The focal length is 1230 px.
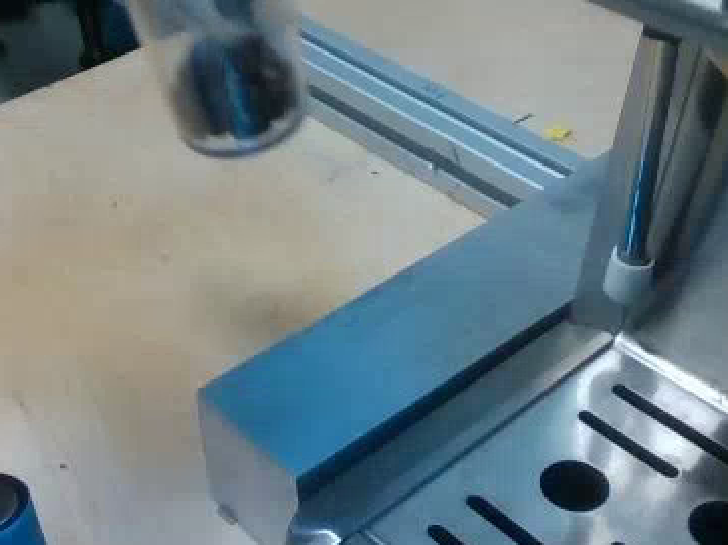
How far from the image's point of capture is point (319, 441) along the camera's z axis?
362 mm

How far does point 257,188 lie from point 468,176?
0.312ft

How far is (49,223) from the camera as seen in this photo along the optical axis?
0.54 meters

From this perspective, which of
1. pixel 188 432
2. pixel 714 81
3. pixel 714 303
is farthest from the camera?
pixel 188 432

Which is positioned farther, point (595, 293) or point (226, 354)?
point (226, 354)

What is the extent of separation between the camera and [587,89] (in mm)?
611

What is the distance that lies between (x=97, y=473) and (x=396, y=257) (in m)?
0.16

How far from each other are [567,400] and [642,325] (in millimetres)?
34

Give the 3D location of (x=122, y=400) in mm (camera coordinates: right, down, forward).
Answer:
(-89, 47, 450)

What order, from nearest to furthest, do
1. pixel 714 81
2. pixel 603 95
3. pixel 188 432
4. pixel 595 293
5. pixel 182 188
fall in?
pixel 714 81
pixel 595 293
pixel 188 432
pixel 182 188
pixel 603 95

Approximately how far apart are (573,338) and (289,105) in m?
0.12

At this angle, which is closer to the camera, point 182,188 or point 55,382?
point 55,382

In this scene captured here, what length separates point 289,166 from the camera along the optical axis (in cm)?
56.8

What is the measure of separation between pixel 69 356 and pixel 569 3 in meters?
0.36

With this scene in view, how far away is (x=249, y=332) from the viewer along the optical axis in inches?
18.85

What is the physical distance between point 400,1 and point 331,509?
1.350ft

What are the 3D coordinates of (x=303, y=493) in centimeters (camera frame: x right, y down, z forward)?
(-1.8, 6.4, 35.5)

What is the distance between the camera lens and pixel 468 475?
34.4 cm

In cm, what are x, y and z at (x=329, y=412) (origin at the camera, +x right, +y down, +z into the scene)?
(-1.0, 4.3, 37.2)

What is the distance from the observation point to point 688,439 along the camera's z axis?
0.36m

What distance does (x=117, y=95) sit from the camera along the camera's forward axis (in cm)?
62.0

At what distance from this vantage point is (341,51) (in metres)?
0.59

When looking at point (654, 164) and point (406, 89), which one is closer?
point (654, 164)
